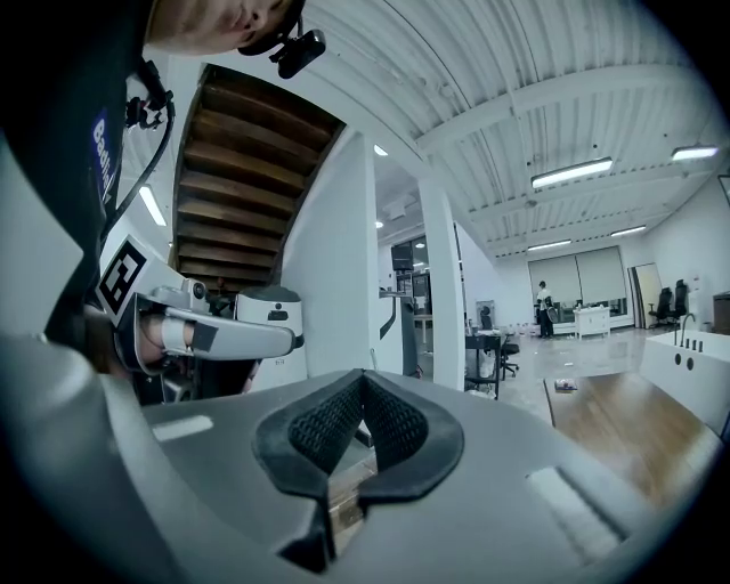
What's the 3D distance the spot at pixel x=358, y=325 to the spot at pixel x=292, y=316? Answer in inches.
25.1 in.

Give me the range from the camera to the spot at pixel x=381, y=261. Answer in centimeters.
874.0 cm.

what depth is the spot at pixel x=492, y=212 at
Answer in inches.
98.9 in.

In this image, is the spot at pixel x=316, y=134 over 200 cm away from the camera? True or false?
False.

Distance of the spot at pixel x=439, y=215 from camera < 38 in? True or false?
False.

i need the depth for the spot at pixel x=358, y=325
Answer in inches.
40.7 in.

